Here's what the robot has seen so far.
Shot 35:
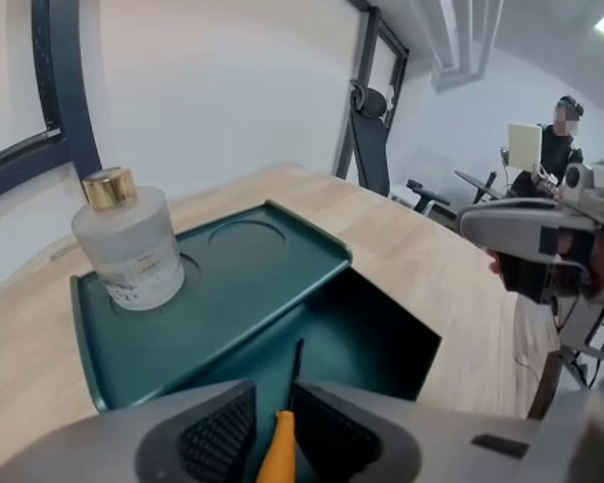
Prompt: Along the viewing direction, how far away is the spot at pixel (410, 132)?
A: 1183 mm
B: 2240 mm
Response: B: 2240 mm

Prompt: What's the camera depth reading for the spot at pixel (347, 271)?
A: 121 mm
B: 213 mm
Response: B: 213 mm

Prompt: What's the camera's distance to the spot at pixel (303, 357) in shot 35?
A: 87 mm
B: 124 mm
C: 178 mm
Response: C: 178 mm

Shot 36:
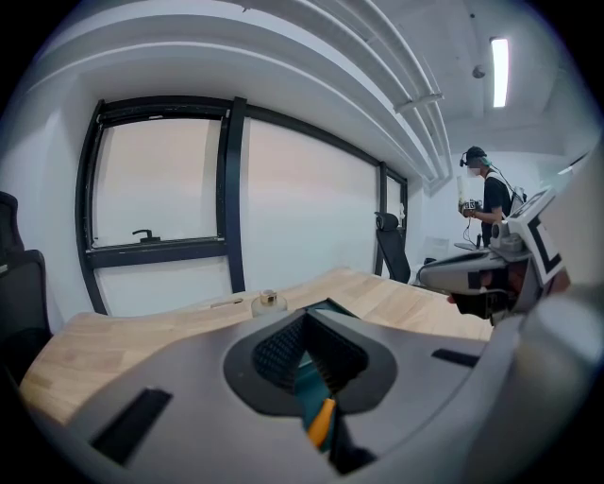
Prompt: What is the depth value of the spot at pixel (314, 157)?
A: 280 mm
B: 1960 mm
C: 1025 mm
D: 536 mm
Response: C: 1025 mm

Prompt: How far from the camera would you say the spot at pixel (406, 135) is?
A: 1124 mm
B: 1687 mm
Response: A: 1124 mm

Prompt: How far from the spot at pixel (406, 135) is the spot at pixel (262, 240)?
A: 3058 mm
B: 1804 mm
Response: B: 1804 mm

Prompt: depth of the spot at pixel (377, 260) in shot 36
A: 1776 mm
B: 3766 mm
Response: A: 1776 mm

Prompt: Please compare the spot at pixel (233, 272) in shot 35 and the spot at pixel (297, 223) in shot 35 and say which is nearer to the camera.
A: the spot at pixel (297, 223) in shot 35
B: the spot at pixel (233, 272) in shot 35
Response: B: the spot at pixel (233, 272) in shot 35

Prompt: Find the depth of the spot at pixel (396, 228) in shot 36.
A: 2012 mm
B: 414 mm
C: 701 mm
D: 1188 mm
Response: D: 1188 mm

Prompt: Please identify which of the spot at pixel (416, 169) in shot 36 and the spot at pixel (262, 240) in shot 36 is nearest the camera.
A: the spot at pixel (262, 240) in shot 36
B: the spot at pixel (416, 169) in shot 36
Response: A: the spot at pixel (262, 240) in shot 36

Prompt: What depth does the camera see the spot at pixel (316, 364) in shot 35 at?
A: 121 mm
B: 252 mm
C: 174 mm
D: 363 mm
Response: C: 174 mm

